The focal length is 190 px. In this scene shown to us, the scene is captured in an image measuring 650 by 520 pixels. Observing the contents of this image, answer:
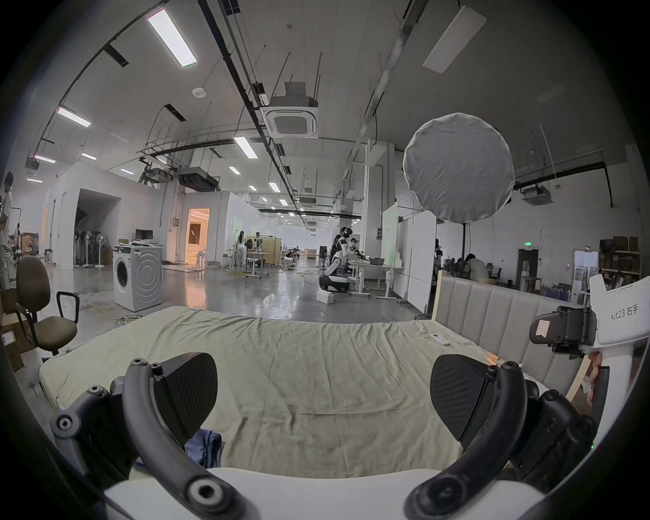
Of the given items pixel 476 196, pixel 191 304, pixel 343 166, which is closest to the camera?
pixel 476 196

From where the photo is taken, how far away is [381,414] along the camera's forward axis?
43.9 centimetres

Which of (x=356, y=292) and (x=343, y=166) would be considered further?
(x=343, y=166)

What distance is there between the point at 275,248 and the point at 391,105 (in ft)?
20.617

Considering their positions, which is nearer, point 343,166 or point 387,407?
point 387,407

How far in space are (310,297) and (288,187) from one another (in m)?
5.604

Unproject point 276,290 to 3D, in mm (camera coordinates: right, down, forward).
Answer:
(-1080, 674, 4162)

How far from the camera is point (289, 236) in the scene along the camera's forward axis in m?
7.570

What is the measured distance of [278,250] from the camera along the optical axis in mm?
7289

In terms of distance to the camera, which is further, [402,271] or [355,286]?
[355,286]

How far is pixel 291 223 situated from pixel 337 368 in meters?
7.358

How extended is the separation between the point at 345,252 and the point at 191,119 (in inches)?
267.94

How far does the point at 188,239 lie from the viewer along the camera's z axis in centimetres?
632.7

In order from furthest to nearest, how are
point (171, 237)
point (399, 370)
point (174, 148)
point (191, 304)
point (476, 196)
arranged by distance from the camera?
point (171, 237), point (174, 148), point (191, 304), point (476, 196), point (399, 370)

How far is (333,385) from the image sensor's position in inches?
23.13

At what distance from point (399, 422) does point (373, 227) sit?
19.970 ft

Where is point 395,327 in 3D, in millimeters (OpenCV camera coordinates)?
(466, 440, 1172)

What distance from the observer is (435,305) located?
4.191 ft

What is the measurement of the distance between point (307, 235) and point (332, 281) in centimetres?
371.8

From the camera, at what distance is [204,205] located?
646.7 cm

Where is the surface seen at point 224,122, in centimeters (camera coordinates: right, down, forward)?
(-333.8, -460.2, 472.5)

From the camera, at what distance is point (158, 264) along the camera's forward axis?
203.4 cm

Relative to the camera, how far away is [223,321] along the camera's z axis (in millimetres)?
1027
